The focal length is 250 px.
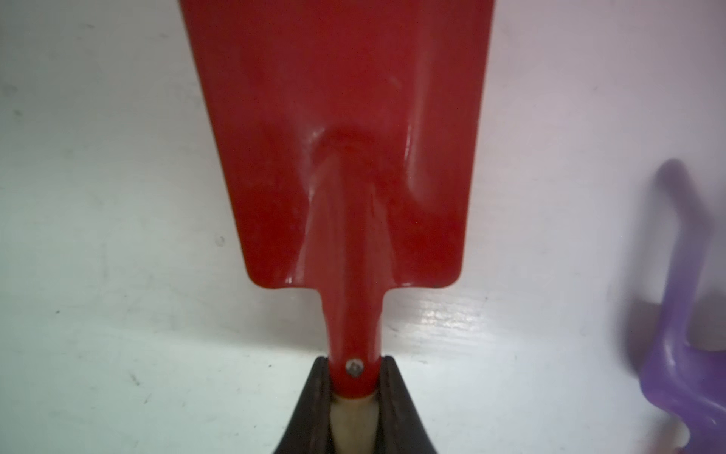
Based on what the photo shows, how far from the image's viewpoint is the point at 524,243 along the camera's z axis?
0.310 ft

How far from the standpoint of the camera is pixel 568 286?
0.097 m

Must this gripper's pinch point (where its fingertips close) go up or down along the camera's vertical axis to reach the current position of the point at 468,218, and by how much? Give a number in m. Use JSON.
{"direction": "up", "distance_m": 0.052}

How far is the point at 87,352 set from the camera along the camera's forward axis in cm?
10.8

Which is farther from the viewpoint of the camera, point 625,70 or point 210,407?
point 210,407

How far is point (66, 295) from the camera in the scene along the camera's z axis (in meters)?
0.102

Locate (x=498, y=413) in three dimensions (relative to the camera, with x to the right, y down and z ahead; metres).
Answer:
(0.061, 0.077, 0.111)

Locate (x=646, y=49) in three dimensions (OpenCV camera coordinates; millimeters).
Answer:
(91, -52, 80)

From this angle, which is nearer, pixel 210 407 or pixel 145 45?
pixel 145 45

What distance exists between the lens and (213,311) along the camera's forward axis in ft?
0.340

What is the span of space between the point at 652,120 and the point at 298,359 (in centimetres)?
15.3

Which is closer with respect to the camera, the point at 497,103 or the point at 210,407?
the point at 497,103

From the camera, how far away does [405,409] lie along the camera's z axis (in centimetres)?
6.0

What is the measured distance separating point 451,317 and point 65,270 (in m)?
0.154

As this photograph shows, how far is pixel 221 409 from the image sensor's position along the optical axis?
11.4 centimetres

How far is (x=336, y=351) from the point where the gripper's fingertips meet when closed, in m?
0.026

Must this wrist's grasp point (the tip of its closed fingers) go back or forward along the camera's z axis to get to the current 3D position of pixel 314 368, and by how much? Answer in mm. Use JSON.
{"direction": "back", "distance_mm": 19}

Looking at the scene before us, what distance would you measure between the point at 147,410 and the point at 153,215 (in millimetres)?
86

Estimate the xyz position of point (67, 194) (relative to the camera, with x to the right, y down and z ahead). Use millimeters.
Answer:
(-107, -10, 93)

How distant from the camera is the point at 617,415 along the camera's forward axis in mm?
109

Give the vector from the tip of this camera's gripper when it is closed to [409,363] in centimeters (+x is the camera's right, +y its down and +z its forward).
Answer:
(2.2, 0.5, 1.2)

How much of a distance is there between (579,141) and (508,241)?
0.127ft

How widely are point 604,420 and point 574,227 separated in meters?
0.085

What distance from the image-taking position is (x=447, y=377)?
108 millimetres

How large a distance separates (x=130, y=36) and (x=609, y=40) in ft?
0.502
